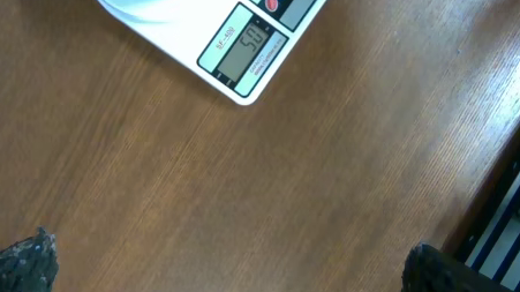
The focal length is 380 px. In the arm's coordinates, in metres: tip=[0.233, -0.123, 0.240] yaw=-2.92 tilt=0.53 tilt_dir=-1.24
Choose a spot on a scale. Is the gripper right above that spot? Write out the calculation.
Scale: at (226, 23)
Where the gripper would land: (251, 183)
Gap right in the image ≈ -0.023 m
Gap up in the image ≈ 0.143 m
Image right, in the arm's axes = (cos(yaw), sin(yaw)) = (cos(-2.92), sin(-2.92)) = (-0.976, -0.220)
Image up, in the arm's axes = (-sin(yaw), cos(yaw)) = (0.220, -0.976)
Move = gap right * image right + gap up * image up = -0.023 * (-0.976, -0.220) + 0.143 * (0.220, -0.976) = (0.054, -0.135) m
Goal = tip + move = (0.233, -0.123) + (0.054, -0.135) = (0.287, -0.258) m
Distance to move = sqrt(0.054^2 + (-0.135)^2) = 0.145 m
Lined up (within 0.02 m)? 0.145 >= 0.02, so no
